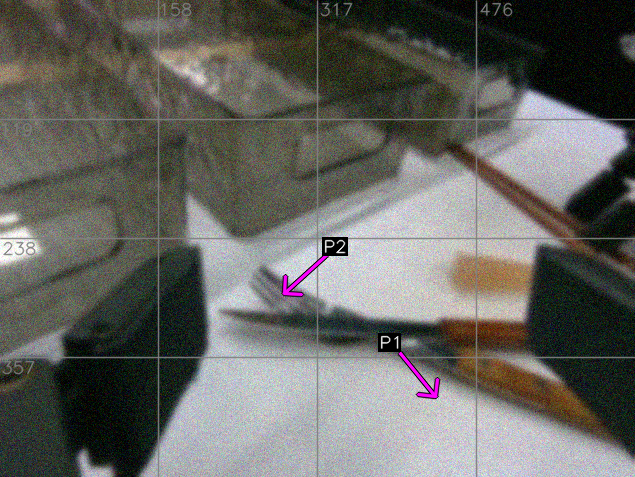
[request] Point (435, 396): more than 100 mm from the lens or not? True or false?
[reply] True
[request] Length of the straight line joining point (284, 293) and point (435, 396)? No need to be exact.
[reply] Looks like 87 mm.
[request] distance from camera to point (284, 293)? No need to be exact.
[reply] 220 mm, roughly.
